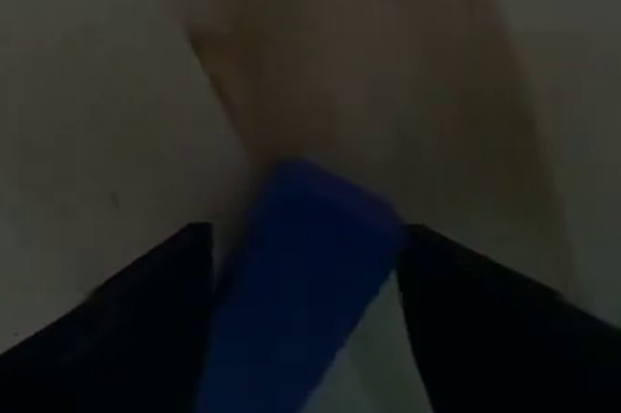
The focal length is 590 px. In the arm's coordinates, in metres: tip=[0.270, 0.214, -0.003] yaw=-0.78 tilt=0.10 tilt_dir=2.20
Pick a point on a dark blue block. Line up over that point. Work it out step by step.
Dark blue block: at (307, 258)
Spot straight below the gripper: (309, 243)
Error right in the picture: about -0.001 m
Error up in the picture: about 0.004 m
Picture right, in the arm's axes = (cos(yaw), sin(yaw)) = (cos(-0.78), sin(-0.78)) = (0.711, -0.703)
Picture up, in the arm's axes = (-sin(yaw), cos(yaw)) = (0.703, 0.711)
Move = error right * picture right + error up * picture up = -0.001 * (0.711, -0.703) + 0.004 * (0.703, 0.711) = (0.002, 0.004) m
Goal = tip + move = (0.270, 0.214) + (0.002, 0.004) = (0.272, 0.218) m
Distance to move = sqrt(0.002^2 + 0.004^2) = 0.004 m
Already lined up (within 0.02 m)? 0.004 < 0.02, so yes
